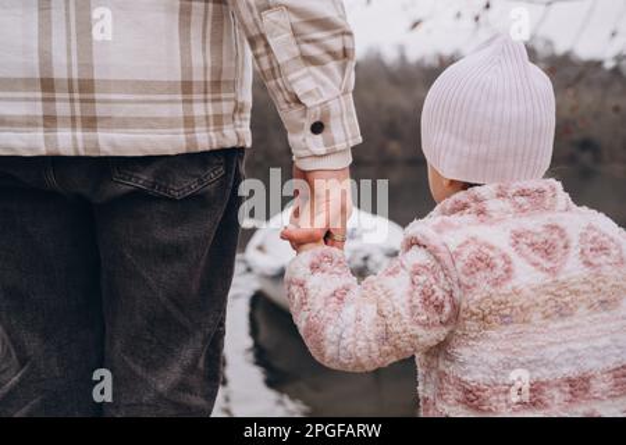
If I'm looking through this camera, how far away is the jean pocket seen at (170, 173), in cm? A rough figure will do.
174 cm
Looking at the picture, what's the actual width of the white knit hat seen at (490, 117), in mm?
179 mm
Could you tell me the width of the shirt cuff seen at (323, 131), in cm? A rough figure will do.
10 cm
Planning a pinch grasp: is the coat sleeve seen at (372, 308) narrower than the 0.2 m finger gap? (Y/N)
Y
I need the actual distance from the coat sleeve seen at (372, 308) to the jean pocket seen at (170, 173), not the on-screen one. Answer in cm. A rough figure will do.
32 cm
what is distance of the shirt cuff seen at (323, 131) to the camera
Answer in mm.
1802 mm
